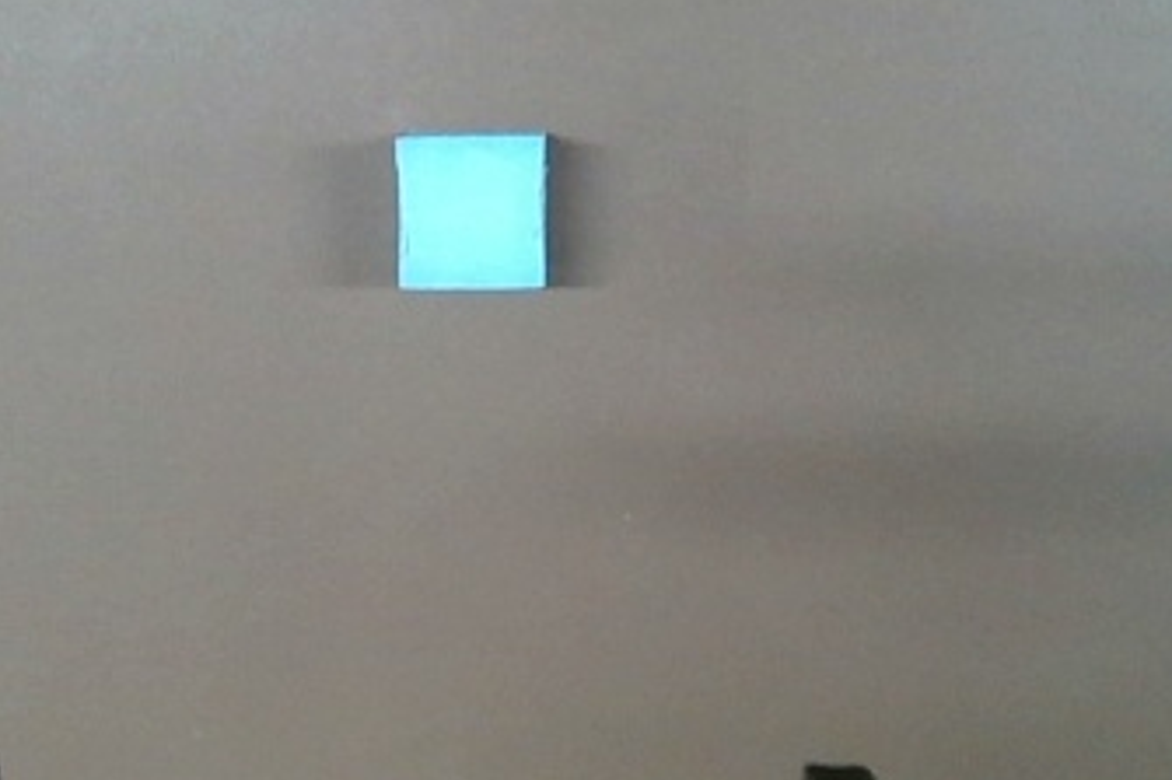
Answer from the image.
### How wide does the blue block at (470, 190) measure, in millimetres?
58 millimetres

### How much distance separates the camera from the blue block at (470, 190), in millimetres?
546 millimetres

